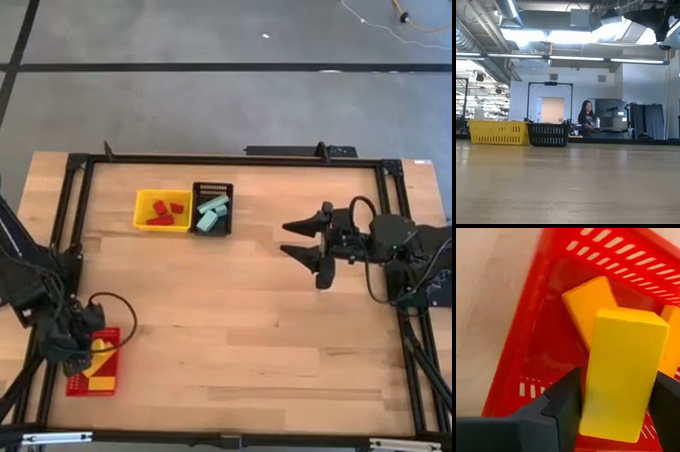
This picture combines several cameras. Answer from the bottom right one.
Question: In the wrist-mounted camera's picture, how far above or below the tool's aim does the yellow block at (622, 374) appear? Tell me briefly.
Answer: Around 1.5 cm up, I think.

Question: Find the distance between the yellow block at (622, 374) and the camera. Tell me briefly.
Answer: 8.2 cm or so.

